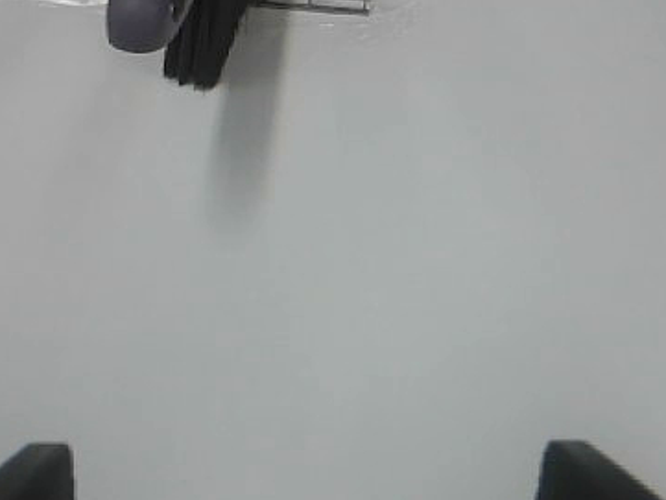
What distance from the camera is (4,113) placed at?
506mm

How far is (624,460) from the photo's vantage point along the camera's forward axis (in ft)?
1.318

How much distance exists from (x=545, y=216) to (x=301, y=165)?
0.133 m

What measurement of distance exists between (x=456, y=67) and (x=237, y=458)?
0.977 ft

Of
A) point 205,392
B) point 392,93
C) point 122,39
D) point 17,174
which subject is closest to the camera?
point 122,39

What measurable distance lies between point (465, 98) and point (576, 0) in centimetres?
13.7

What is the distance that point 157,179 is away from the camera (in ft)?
1.590

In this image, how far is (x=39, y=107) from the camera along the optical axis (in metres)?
0.512

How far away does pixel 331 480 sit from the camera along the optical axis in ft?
1.252

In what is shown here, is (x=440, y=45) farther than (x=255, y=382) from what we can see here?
Yes

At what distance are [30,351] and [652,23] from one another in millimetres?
449

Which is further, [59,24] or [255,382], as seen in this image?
[59,24]

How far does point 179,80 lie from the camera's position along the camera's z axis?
535mm

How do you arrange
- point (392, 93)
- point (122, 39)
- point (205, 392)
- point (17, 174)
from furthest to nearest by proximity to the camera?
point (392, 93) → point (17, 174) → point (205, 392) → point (122, 39)

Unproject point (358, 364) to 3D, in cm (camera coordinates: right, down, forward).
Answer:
(1.2, 5.2, 42.0)

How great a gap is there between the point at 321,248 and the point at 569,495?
359 mm

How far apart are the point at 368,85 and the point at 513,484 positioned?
0.857 ft

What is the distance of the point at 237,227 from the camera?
0.468m

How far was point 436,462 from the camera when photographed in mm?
392

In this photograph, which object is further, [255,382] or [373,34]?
[373,34]

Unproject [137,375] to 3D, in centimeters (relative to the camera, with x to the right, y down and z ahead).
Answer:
(-8.7, 5.6, 40.5)

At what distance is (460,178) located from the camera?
50.8 cm

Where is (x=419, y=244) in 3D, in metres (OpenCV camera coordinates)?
(0.044, -0.003, 0.473)
